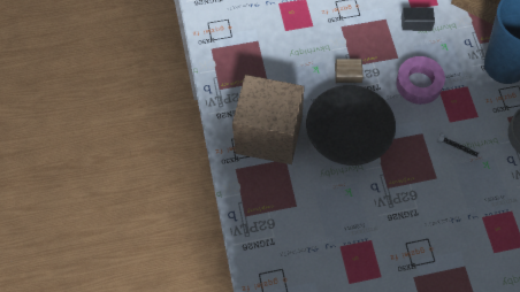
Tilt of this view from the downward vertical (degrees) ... 25
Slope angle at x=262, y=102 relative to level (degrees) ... 0
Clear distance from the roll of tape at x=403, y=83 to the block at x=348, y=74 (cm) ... 4.3
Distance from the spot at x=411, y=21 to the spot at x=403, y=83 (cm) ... 9.0
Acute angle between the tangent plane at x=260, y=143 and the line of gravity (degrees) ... 0
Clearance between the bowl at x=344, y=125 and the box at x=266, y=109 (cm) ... 0.7
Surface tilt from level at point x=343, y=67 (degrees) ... 1
